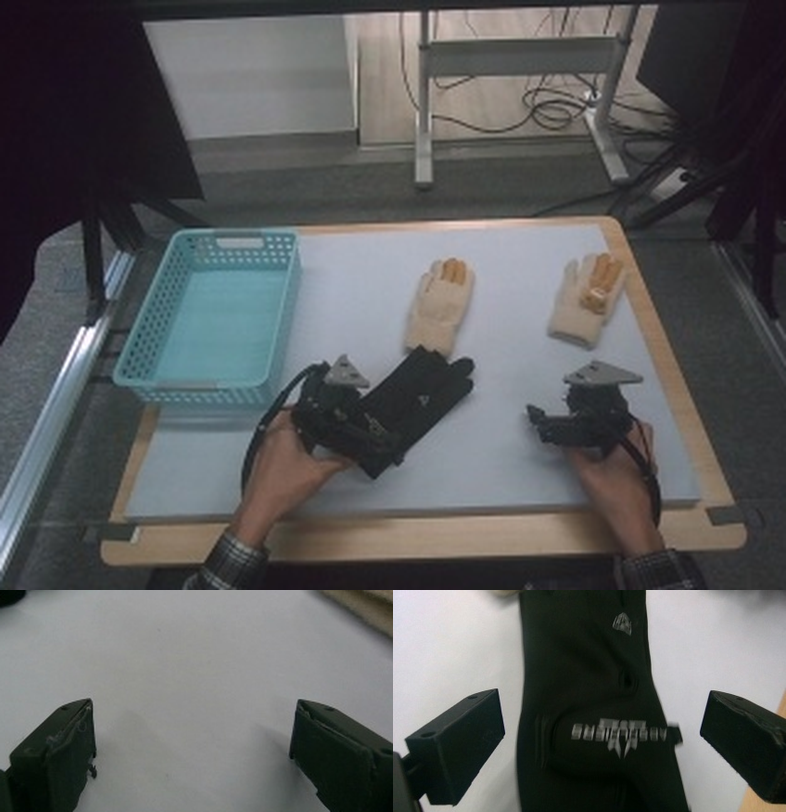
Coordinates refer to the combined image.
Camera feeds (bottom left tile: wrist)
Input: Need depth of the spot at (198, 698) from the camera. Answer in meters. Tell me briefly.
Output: In this image, the depth of the spot at (198, 698) is roughly 0.12 m.
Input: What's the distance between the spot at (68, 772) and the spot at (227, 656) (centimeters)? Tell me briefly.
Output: The spot at (68, 772) and the spot at (227, 656) are 9 cm apart.
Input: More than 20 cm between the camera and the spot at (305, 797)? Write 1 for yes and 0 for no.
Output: 0
